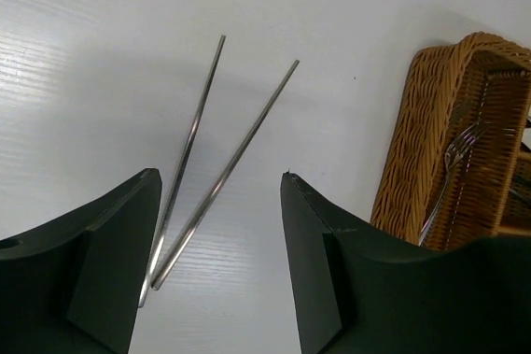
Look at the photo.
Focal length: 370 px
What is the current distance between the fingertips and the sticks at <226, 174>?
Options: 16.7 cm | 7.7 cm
16.7 cm
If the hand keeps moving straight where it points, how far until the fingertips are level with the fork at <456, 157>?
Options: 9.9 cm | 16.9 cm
16.9 cm
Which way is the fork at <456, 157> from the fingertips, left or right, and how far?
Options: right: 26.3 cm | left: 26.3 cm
right: 26.3 cm
